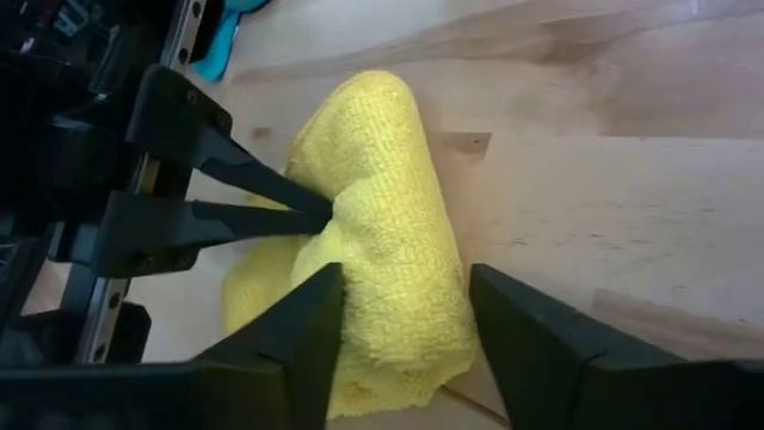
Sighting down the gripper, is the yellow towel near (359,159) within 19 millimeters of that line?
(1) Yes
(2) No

(2)

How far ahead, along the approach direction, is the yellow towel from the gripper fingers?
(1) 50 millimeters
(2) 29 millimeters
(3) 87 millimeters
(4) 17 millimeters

(2)

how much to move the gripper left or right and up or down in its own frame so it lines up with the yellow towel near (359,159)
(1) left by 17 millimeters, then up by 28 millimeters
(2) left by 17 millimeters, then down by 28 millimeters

(1)

